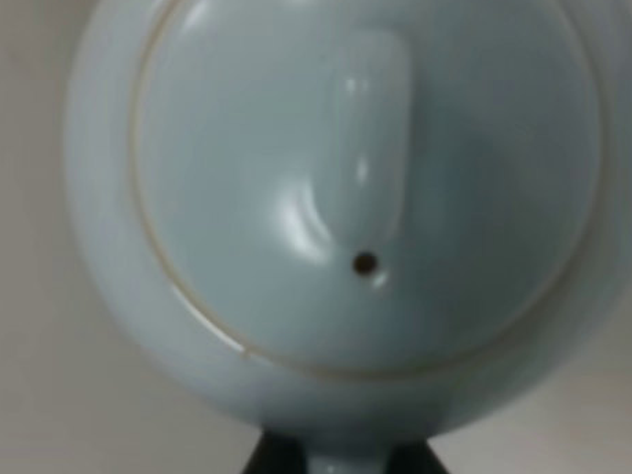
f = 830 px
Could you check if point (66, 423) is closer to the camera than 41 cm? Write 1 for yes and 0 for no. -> 1
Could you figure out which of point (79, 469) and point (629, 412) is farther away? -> point (79, 469)
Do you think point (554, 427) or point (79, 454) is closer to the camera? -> point (554, 427)
